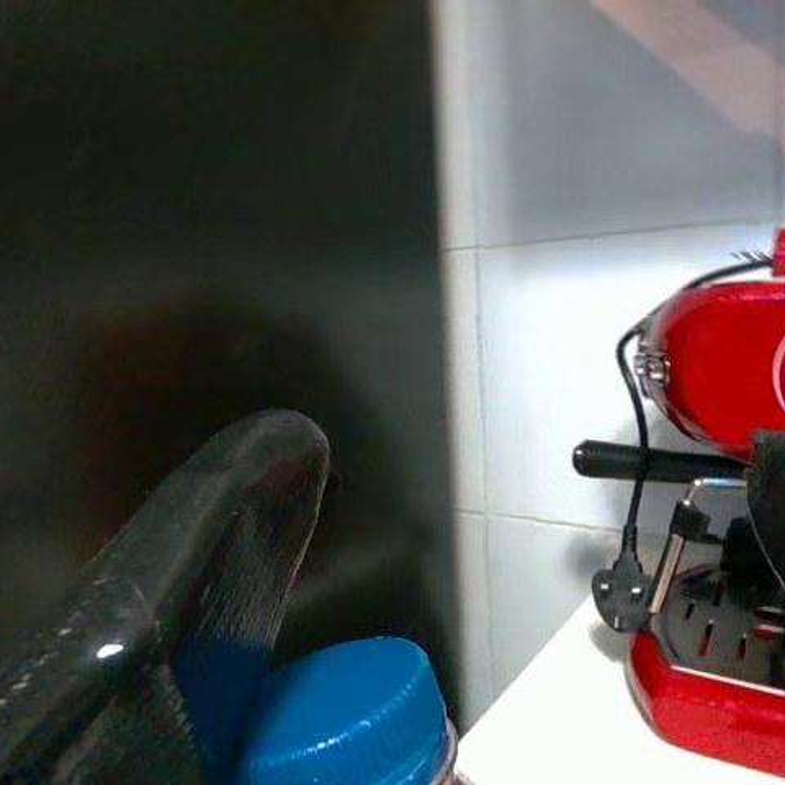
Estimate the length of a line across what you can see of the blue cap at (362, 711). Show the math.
Actual size ≈ 2.2 cm
Edges: (260, 711), (445, 711)
Size in pixels = 445 - 260 = 185 px
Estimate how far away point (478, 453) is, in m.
0.679
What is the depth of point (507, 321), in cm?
64.9
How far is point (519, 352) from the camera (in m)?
0.647
